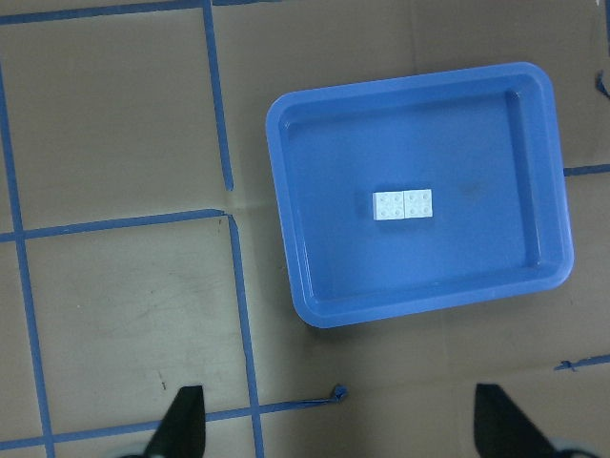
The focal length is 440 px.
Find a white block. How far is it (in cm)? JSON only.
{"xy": [388, 204], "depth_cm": 51.0}
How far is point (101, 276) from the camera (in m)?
0.51
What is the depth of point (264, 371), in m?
0.53
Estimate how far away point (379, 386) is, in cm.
53.7
